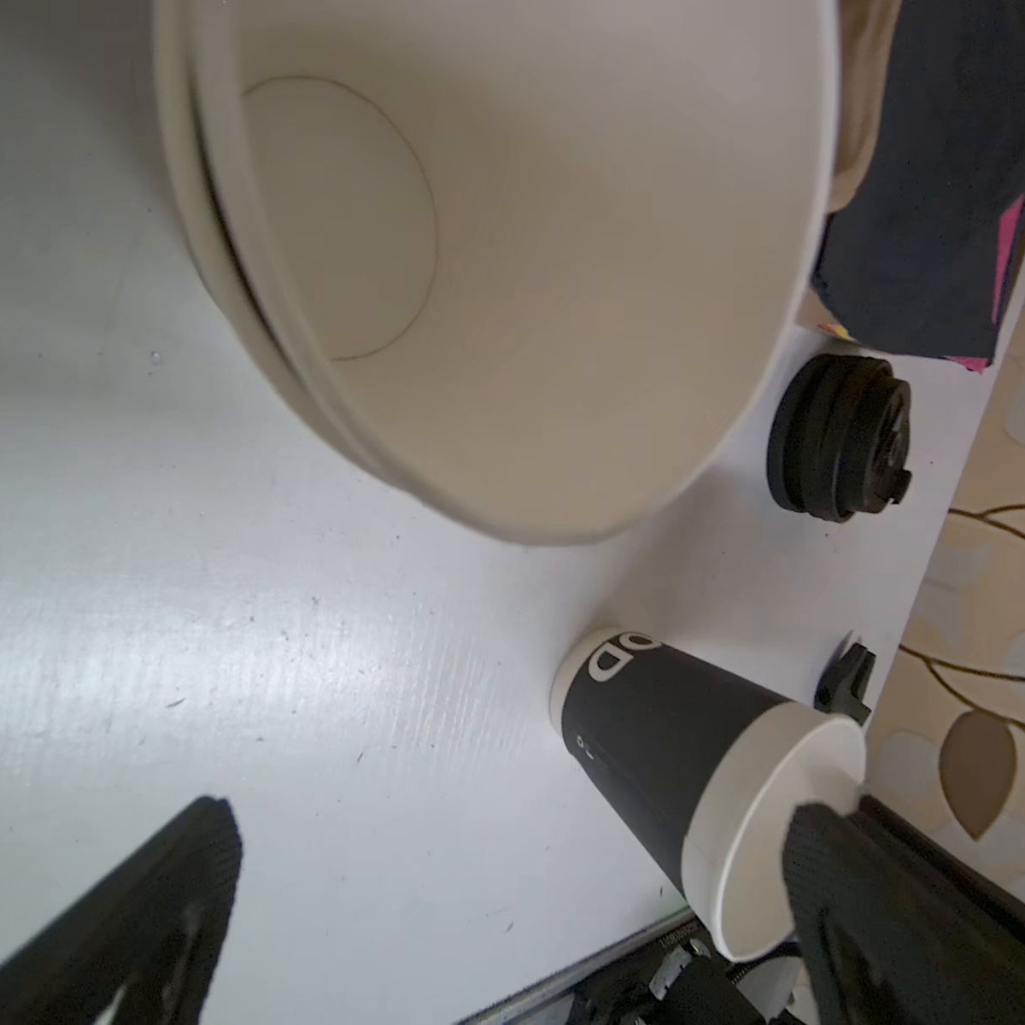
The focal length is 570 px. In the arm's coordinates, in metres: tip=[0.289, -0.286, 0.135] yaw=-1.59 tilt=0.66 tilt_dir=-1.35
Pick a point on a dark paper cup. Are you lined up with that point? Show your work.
Dark paper cup: pixel (705, 756)
Spot straight below the gripper: (280, 581)
Offset right in the picture ≈ 0.114 m
Offset up in the picture ≈ -0.064 m
Picture right, in the arm's axes = (cos(yaw), sin(yaw)) = (cos(-1.59), sin(-1.59)) = (-0.019, -1.000)
Picture up, in the arm's axes = (-sin(yaw), cos(yaw)) = (1.000, -0.019)
Move = offset right × picture right + offset up × picture up = 0.114 × (-0.019, -1.000) + (-0.064) × (1.000, -0.019) = (-0.066, -0.113) m
Goal = tip + move = (0.289, -0.286) + (-0.066, -0.113) = (0.223, -0.399) m
Length of the move = √((-0.066)² + (-0.113)²) = 0.131 m
Lined up (within 0.02 m)? 0.131 ≥ 0.02, so no
